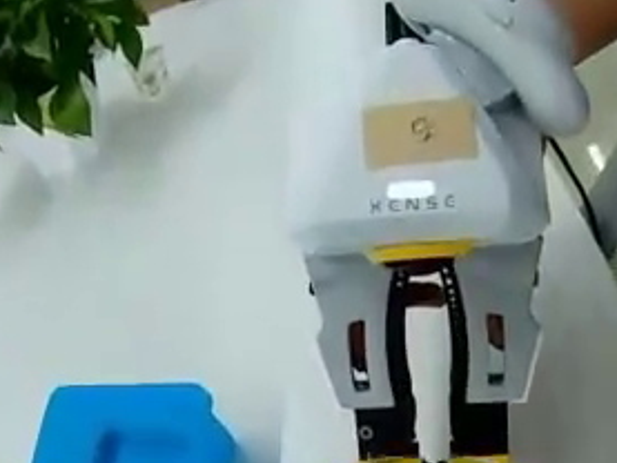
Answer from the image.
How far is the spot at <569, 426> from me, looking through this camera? 8.3 inches.
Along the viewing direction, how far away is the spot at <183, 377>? 12.3 inches.
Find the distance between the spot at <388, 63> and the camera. 4.2 inches.
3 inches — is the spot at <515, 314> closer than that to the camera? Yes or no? No.
